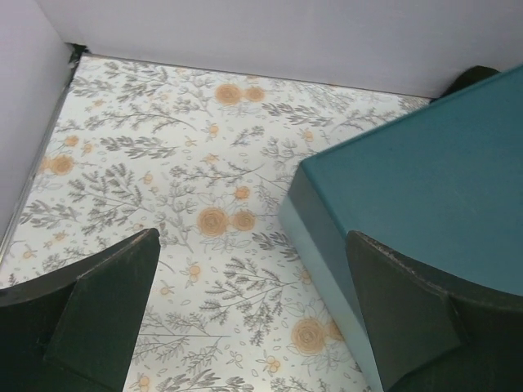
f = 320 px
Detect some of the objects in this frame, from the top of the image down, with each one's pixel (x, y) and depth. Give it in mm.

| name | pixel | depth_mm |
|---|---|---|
| black object | [78, 50] | 517 |
| black object | [473, 75] | 456 |
| teal box | [440, 184] | 275 |

